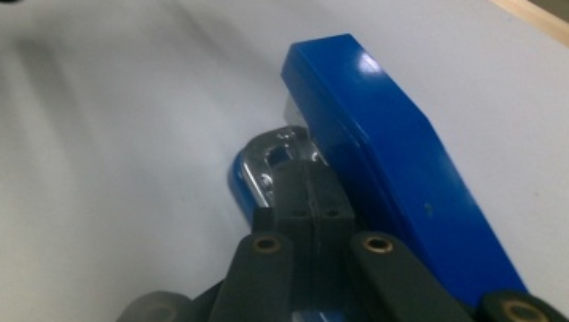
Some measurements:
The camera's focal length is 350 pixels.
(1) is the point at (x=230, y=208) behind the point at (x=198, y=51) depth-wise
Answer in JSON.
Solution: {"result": false}
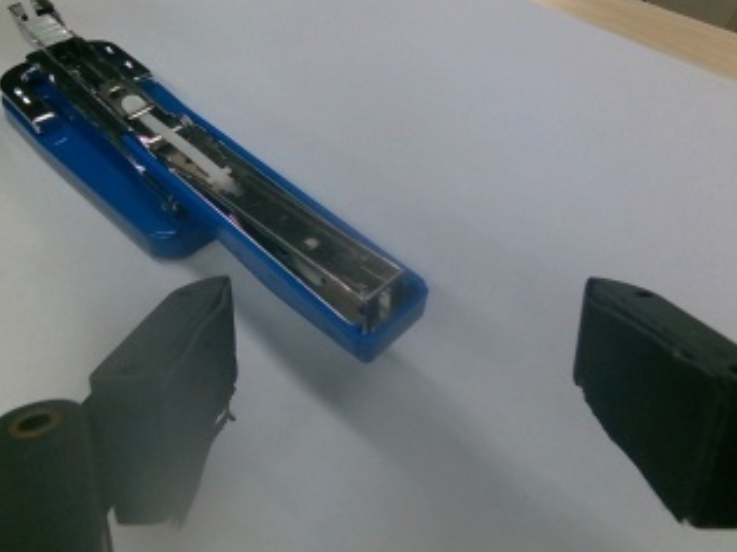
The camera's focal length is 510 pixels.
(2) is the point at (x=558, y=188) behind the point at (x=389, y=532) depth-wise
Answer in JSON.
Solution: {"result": true}
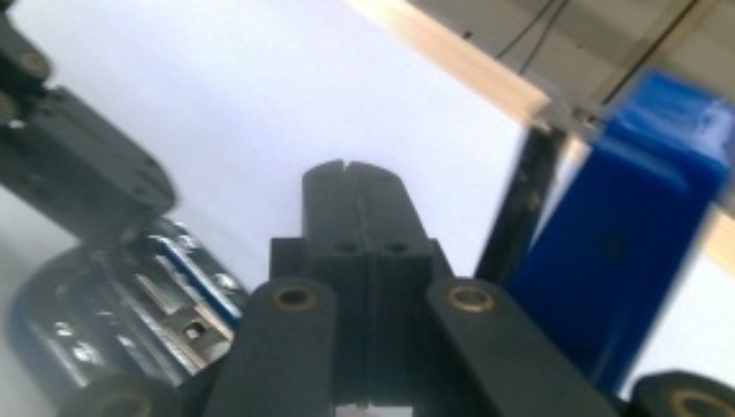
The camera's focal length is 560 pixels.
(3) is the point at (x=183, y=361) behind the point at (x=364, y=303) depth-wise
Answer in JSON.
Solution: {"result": true}
